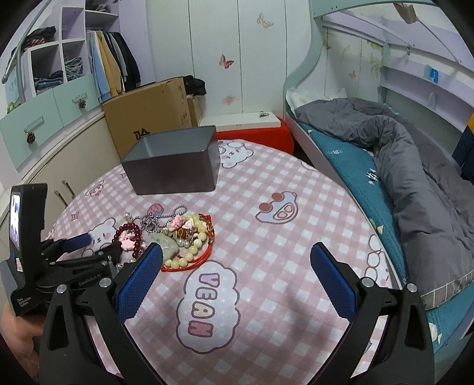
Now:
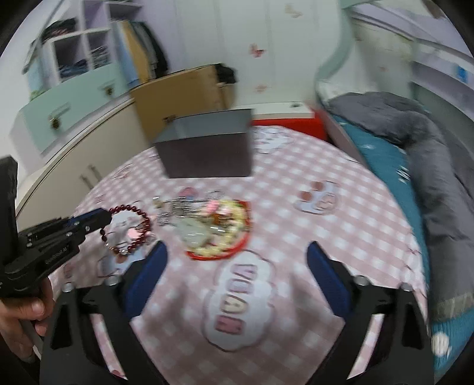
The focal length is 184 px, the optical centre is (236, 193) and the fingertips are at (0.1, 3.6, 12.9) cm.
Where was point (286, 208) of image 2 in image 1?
[247, 219]
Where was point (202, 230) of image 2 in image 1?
[169, 244]
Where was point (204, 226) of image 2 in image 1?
[171, 240]
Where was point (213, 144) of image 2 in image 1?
[177, 162]
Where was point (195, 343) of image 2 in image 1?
[172, 347]
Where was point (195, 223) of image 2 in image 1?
[162, 238]
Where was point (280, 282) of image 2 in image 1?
[243, 288]
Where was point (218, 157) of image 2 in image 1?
[183, 174]
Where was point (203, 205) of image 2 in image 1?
[169, 220]
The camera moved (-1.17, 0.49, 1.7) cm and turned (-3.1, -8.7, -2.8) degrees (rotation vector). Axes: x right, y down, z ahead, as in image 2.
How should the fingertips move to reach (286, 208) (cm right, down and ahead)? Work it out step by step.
Match in image 1: (247, 219)
Lens distortion: too large to triangulate
Depth by eye ≈ 20.6 cm
Right of the camera ≈ 5.8 cm
Down from the camera ≈ 1.7 cm
From the fingertips = (right, down, depth) - fingertips = (5.8, 1.7, 20.6) - (0.1, 3.6, 12.9) = (5.7, -1.9, 7.7) cm
Between the fingers? no
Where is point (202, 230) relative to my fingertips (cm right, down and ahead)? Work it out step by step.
Match in image 1: (169, 244)
Lens distortion: small
Corrected for the turn = (169, 244) rotated by (3.1, 8.7, 2.8) degrees = (198, 229)
Disparity in x = 198 - 202 = -4 px, too small to triangulate
Depth by eye ≈ 19.1 cm
Right of the camera ≈ -3.6 cm
Down from the camera ≈ 4.0 cm
From the fingertips = (right, down, depth) - fingertips = (-3.6, 4.0, 19.1) - (0.1, 3.6, 12.9) = (-3.7, 0.4, 6.2) cm
Between the fingers? no
